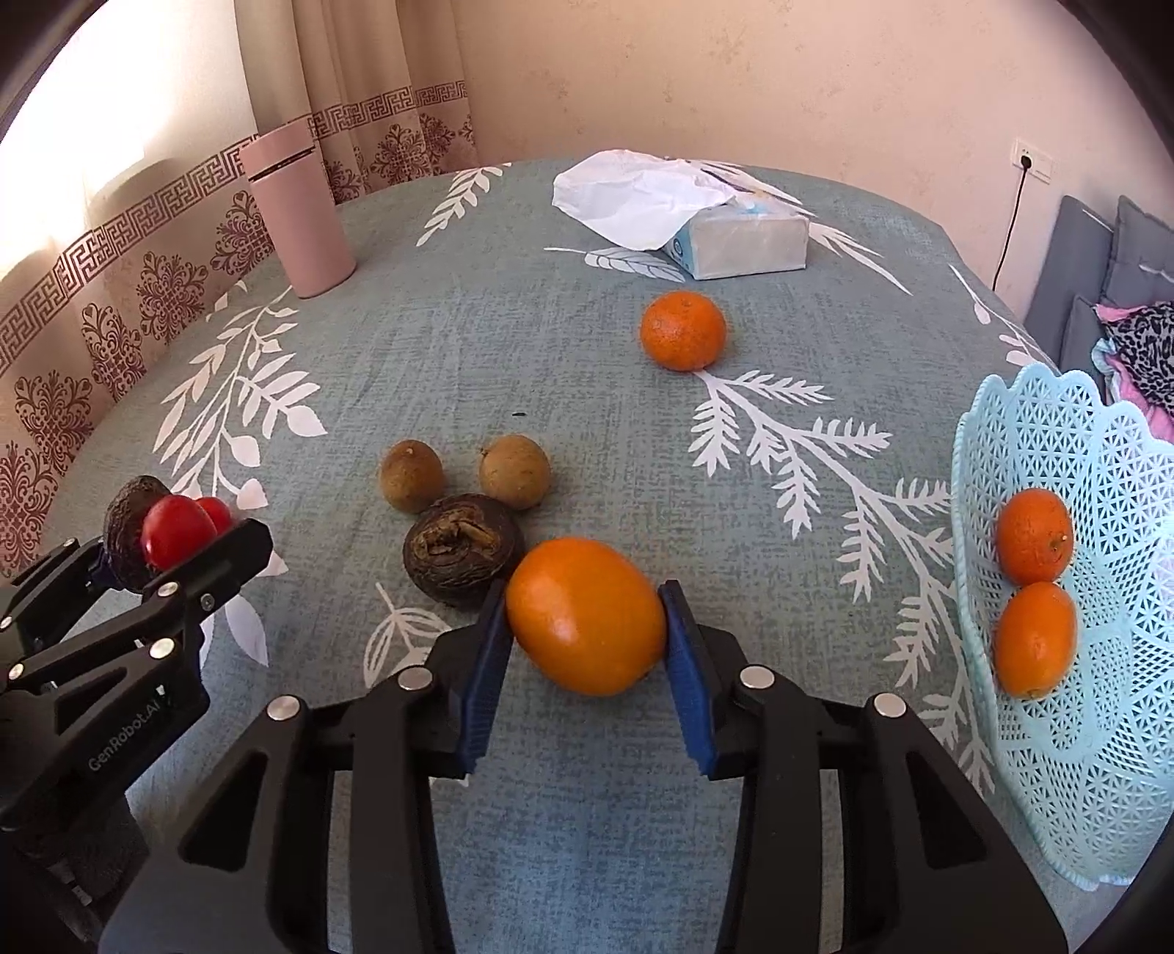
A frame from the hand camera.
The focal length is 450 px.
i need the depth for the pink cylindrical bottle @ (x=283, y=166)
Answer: Roughly 23.1 cm
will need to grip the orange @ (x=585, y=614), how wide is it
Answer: Roughly 4.2 cm
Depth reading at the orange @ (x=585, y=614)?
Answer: Roughly 10.1 cm
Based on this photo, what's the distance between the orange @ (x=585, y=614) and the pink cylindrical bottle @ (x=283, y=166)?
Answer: Roughly 38.6 cm
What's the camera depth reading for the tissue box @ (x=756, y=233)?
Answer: Roughly 23.7 cm
